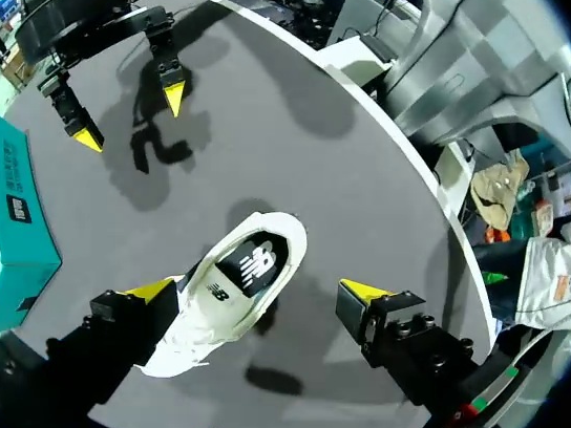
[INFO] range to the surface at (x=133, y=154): 28.0 cm
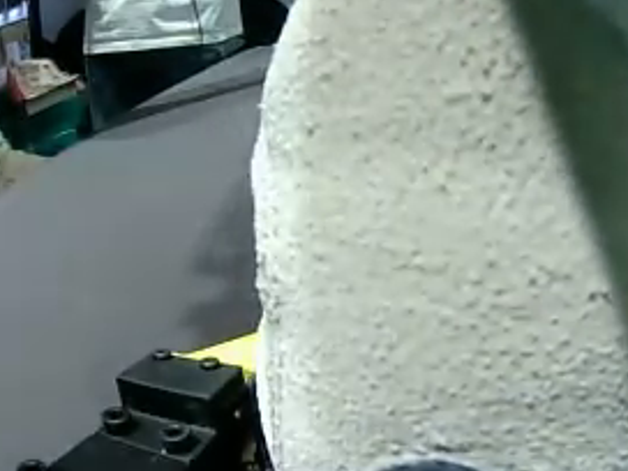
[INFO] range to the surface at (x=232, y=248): 24.6 cm
